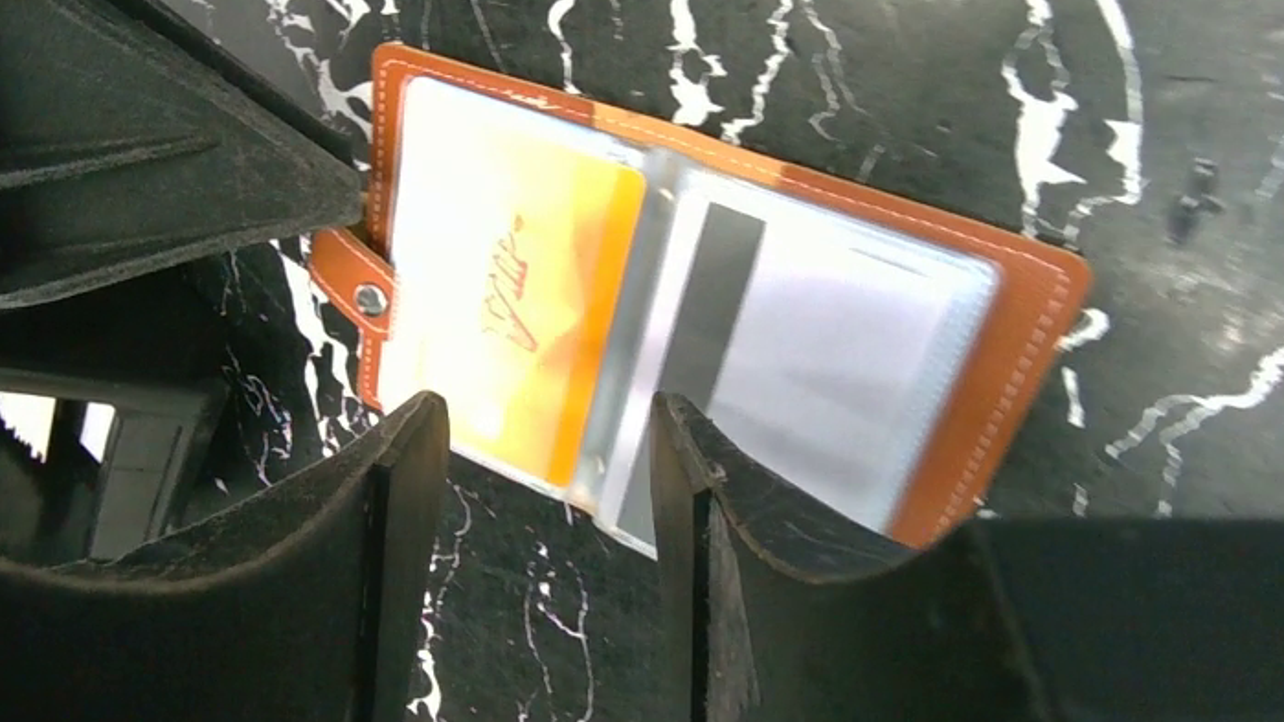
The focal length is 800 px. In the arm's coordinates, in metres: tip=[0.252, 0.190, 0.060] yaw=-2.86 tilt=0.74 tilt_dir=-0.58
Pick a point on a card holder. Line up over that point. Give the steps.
Card holder: at (630, 261)
Going straight down, the gripper lands at: (633, 346)
Offset right in the image ≈ 0.000 m
Offset up in the image ≈ 0.020 m
Image right, in the arm's axes = (cos(yaw), sin(yaw)) = (cos(-2.86), sin(-2.86)) = (-0.961, -0.278)
Image up, in the arm's axes = (-sin(yaw), cos(yaw)) = (0.278, -0.961)
Move = offset right × image right + offset up × image up = 0.000 × (-0.961, -0.278) + 0.020 × (0.278, -0.961) = (0.006, -0.019) m
Goal = tip + move = (0.252, 0.190) + (0.006, -0.019) = (0.258, 0.171) m
Length of the move = √(0.006² + (-0.019)²) = 0.01992 m
Already lined up (within 0.02 m)? 0.01992 < 0.02, so yes
